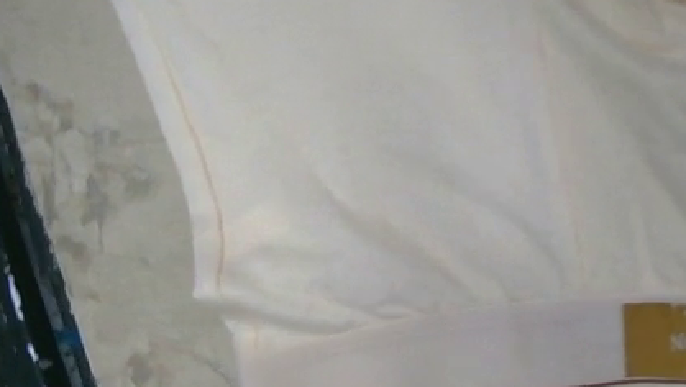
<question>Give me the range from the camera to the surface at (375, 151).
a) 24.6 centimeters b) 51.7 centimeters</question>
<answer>a) 24.6 centimeters</answer>
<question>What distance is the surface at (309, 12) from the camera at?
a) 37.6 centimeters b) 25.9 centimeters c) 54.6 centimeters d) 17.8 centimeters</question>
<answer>b) 25.9 centimeters</answer>
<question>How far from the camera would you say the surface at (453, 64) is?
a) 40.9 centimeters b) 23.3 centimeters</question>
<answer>b) 23.3 centimeters</answer>
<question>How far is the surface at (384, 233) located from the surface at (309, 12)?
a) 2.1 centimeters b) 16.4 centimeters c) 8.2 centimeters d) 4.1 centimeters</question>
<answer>c) 8.2 centimeters</answer>
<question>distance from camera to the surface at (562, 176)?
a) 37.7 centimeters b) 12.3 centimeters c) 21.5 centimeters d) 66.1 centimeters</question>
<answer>c) 21.5 centimeters</answer>
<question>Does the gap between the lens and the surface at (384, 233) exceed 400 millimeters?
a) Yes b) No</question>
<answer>b) No</answer>
